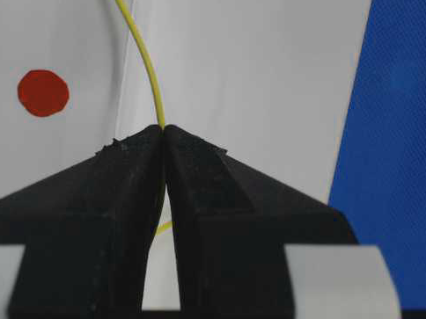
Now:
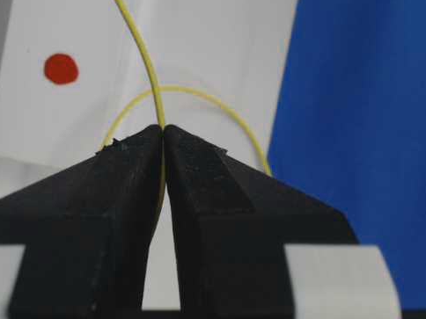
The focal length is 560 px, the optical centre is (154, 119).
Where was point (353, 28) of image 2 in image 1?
[423, 152]
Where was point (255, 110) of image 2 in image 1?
hidden
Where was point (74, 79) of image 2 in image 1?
hidden
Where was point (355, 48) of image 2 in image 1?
[424, 177]
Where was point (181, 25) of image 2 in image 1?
hidden
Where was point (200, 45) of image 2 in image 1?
hidden
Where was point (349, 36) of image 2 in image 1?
[417, 162]
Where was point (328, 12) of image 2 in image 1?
[390, 132]
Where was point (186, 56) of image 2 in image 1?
hidden
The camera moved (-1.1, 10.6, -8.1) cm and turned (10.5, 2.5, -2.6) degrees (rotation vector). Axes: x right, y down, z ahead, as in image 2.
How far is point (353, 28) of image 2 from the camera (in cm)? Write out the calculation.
In image 1: (423, 152)
Lens distortion: small
With the camera's turn undone = (423, 152) rotated by (-10.5, -2.5, 2.6) degrees = (397, 267)
Shift in y = 267 - 28 = 239 px
Pixels from centre = 267 - 119 = 148 px
Depth = (focal length * move down - pixels from centre * move ahead) / shift = (560 * 10.6 - 148 * (-8.1)) / 239 = (5936 - (-1198.8)) / 239 = 7134.8 / 239 = 29.9 cm
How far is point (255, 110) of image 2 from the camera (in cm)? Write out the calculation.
In image 1: hidden, so can't triangulate
Depth by eye ≈ 29.7 cm
